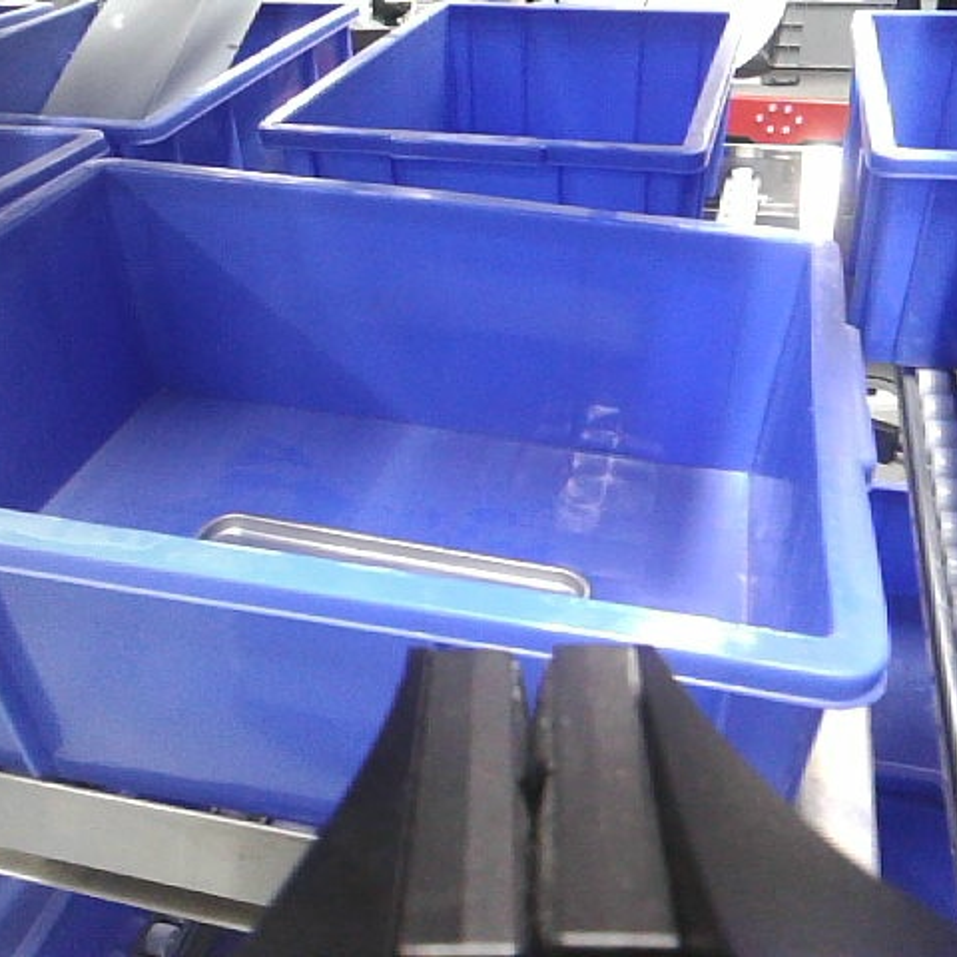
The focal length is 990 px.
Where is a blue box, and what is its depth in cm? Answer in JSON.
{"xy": [553, 104], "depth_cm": 112.6}
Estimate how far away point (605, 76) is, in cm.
110.1
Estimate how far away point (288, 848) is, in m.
0.433
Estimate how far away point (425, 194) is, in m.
0.618
